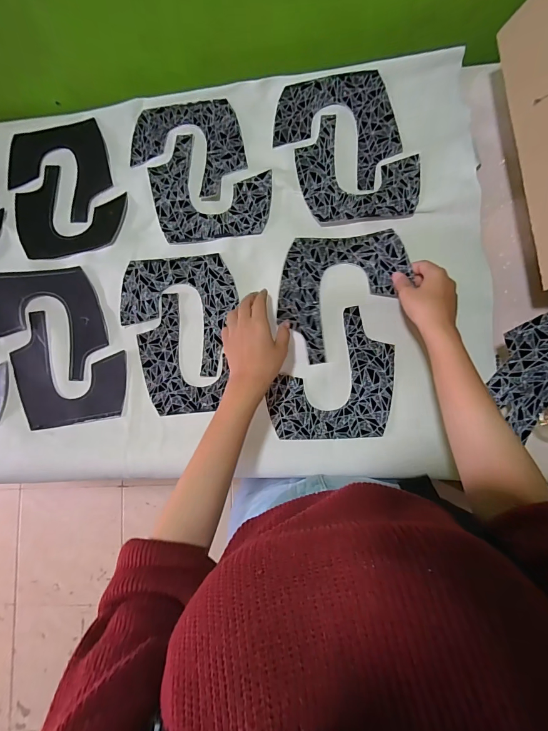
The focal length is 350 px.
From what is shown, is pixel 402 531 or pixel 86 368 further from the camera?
pixel 86 368

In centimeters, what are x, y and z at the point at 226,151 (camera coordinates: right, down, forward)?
(-7.4, -33.6, 55.2)

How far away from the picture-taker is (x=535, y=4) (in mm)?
405

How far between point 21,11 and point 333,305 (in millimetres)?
586

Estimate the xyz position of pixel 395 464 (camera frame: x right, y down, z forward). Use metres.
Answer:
(0.165, 0.135, 0.478)

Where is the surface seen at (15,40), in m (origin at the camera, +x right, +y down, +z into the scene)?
(-0.380, -0.476, 0.516)

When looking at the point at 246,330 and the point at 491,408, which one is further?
the point at 246,330

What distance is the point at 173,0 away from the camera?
47.9 cm

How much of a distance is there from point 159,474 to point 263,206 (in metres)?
0.433

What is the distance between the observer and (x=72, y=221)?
22.44 inches

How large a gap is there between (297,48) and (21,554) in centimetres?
167.4

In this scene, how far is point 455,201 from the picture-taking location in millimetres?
503

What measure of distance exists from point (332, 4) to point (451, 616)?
0.699m

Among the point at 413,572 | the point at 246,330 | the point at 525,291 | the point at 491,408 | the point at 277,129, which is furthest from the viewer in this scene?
the point at 277,129

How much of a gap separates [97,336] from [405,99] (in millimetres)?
595

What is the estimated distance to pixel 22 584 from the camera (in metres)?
1.256

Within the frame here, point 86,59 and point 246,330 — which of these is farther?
point 86,59

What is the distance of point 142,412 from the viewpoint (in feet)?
1.769

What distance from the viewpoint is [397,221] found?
505 mm

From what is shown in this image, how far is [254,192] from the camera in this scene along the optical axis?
537mm

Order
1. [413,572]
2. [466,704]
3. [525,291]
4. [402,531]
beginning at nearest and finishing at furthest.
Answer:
[466,704] < [413,572] < [402,531] < [525,291]

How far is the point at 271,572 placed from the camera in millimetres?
208

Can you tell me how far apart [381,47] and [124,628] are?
30.05 inches
